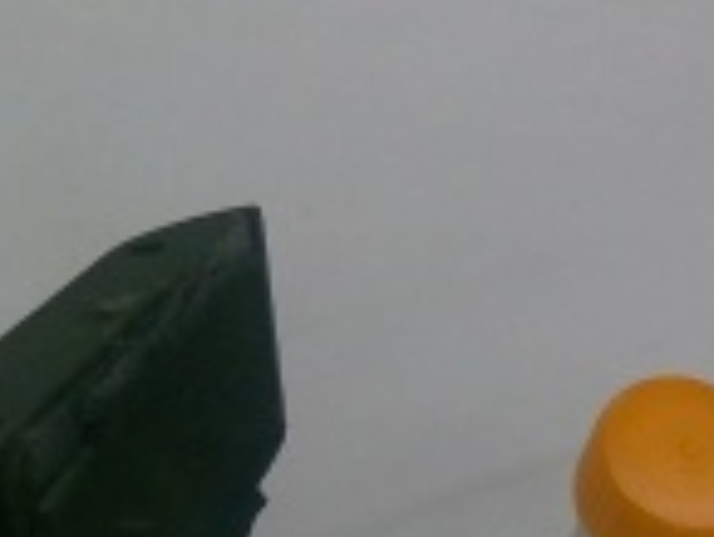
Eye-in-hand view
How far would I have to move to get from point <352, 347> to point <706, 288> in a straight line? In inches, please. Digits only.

3.8

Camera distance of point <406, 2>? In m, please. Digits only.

0.358

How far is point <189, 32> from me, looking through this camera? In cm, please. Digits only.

34.5

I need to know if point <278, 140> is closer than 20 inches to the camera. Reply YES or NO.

YES

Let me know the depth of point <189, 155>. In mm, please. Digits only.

311

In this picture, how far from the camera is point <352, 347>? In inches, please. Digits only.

10.6

